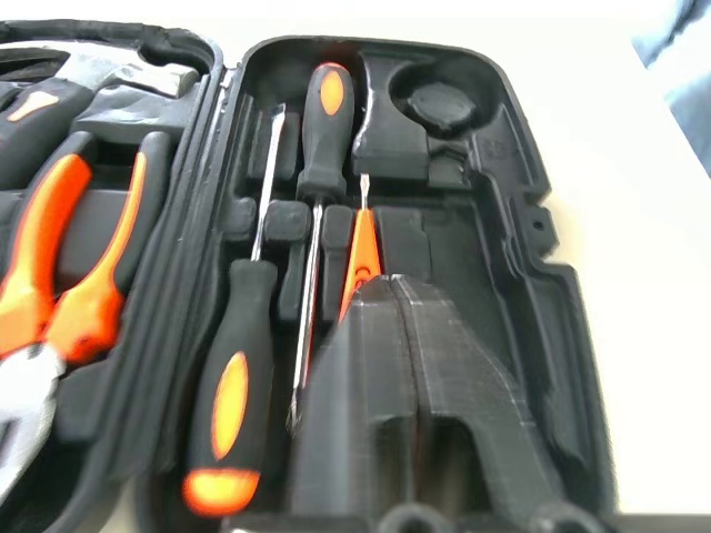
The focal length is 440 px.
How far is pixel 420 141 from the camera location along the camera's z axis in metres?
0.205

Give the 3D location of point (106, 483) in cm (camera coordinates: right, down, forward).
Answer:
(-7.0, 6.1, 12.2)

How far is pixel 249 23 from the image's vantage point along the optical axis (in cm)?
29.4

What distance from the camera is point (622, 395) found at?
0.169 meters

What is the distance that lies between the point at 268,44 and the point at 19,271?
16.2 cm

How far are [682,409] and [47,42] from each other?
34.0 cm

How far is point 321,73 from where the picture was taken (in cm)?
22.1

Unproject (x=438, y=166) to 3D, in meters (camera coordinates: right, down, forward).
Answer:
(0.040, -0.049, 0.210)

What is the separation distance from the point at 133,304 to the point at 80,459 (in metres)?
0.049

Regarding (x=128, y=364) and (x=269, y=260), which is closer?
(x=128, y=364)

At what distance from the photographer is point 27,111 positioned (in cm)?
19.5

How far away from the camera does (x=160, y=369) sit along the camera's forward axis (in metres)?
0.138

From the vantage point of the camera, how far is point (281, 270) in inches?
6.73

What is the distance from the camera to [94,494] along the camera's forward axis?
0.120 m

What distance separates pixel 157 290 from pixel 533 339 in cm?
13.6

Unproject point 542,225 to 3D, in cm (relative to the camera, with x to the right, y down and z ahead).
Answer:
(7.5, -1.7, 17.5)

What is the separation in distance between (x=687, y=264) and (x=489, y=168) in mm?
105

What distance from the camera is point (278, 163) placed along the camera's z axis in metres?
0.201

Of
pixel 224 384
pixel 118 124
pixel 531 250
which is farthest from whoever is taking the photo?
pixel 118 124

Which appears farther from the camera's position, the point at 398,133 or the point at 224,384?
the point at 398,133

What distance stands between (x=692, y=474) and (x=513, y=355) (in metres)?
0.073

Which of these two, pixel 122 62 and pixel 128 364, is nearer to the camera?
pixel 128 364

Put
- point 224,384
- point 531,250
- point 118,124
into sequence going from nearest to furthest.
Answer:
point 224,384 < point 531,250 < point 118,124
